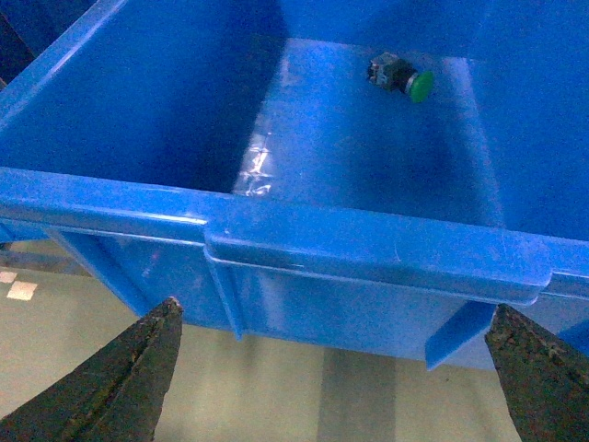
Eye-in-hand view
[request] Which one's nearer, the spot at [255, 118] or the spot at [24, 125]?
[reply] It's the spot at [24, 125].
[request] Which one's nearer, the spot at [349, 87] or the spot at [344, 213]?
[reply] It's the spot at [344, 213].
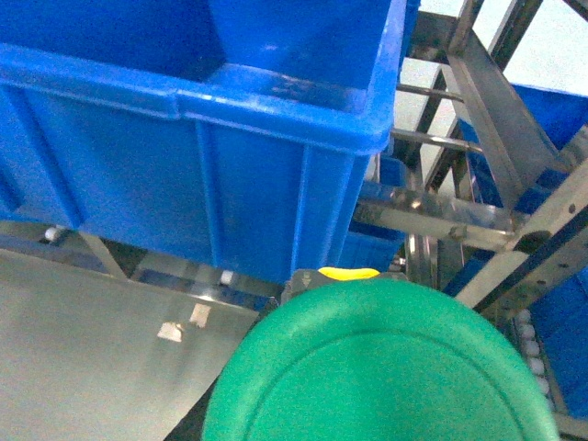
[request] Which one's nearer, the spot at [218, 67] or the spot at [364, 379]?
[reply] It's the spot at [364, 379].
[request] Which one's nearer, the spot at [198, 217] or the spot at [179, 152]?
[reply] It's the spot at [179, 152].
